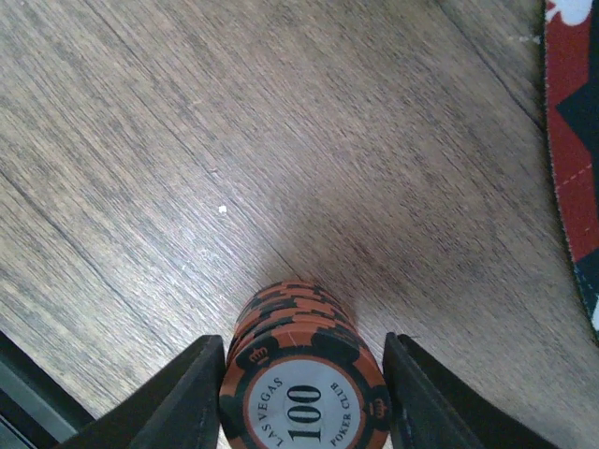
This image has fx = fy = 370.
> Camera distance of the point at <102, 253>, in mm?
124mm.
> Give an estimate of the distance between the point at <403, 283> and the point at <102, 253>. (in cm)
10.2cm.
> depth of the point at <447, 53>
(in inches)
4.3in.
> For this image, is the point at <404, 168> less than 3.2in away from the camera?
Nope.
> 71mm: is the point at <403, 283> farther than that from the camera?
Yep.
